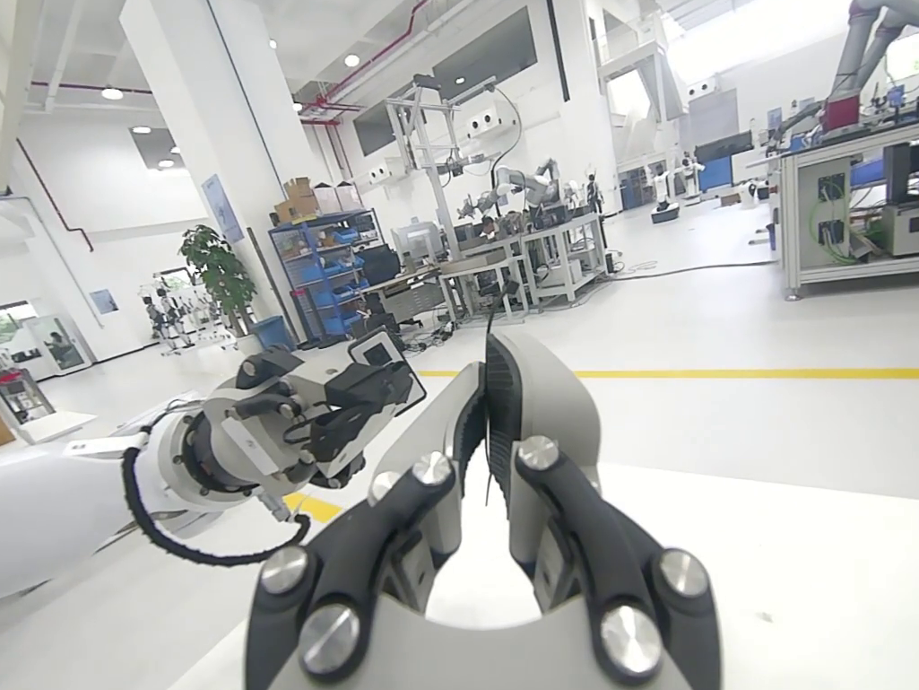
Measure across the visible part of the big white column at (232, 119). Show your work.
Actual size: about 117.5 cm
Endpoints: (178, 144), (289, 93)
Size in the image = sqrt((289 - 178)^2 + (144 - 93)^2) = 122 px
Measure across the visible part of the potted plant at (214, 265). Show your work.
Actual size: about 100.9 cm
Endpoints: (190, 229), (246, 311)
Size in the image = sqrt((246 - 190)^2 + (311 - 229)^2) = 99 px
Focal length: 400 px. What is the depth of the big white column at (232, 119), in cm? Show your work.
Depth = focal length * actual size / size in the image = 400 * 117.5 / 122 = 385.2 cm
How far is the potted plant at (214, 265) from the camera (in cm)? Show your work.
Depth = focal length * actual size / size in the image = 400 * 100.9 / 99 = 407.7 cm
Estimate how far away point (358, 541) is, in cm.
7.2
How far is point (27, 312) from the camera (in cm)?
574.7
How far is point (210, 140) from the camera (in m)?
3.63
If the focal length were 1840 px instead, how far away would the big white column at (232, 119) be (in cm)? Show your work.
Depth = focal length * actual size / size in the image = 1840 * 117.5 / 122 = 1772.1 cm
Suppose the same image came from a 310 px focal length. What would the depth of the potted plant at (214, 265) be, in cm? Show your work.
Depth = focal length * actual size / size in the image = 310 * 100.9 / 99 = 315.9 cm
